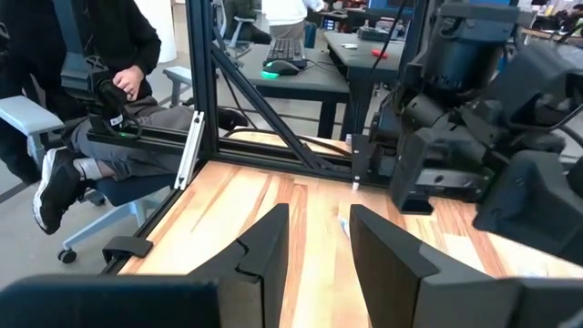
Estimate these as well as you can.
<question>In this photo, does the point at (190, 185) lie less than 88 centimetres from the point the shot was taken from? Format: JSON</question>
<answer>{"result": true}</answer>
<question>Which of the point at (366, 232) and the point at (322, 258) is the camera farther from? Format: JSON</question>
<answer>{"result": "point at (322, 258)"}</answer>
<question>depth of the point at (296, 115)
Use cm. Format: JSON</question>
<answer>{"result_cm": 268.2}</answer>
<question>From where the camera is, is the point at (517, 193) the more distant one compared to the point at (143, 288)? Format: JSON</question>
<answer>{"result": true}</answer>
